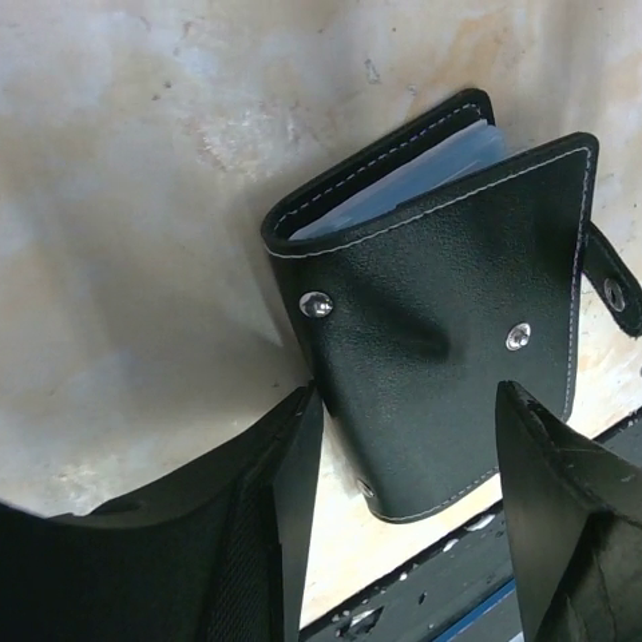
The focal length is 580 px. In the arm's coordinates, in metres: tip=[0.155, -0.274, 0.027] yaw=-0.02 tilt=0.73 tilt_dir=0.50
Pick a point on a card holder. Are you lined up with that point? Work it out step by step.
Card holder: pixel (431, 293)
Going straight down, the gripper lands at: (404, 393)
Gap right in the picture ≈ 0.005 m
Gap up in the picture ≈ 0.028 m
Picture right, in the arm's axes = (cos(yaw), sin(yaw)) = (cos(-0.02), sin(-0.02)) = (1.000, -0.020)
Picture up, in the arm's axes = (-sin(yaw), cos(yaw)) = (0.020, 1.000)
Move = gap right · picture right + gap up · picture up = 0.005 · (1.000, -0.020) + 0.028 · (0.020, 1.000) = (0.006, 0.028) m
New position = tip + move = (0.155, -0.274) + (0.006, 0.028) = (0.161, -0.246) m
Distance to move = √(0.006² + 0.028²) = 0.029 m
Lined up (within 0.02 m)? 0.029 ≥ 0.02, so no
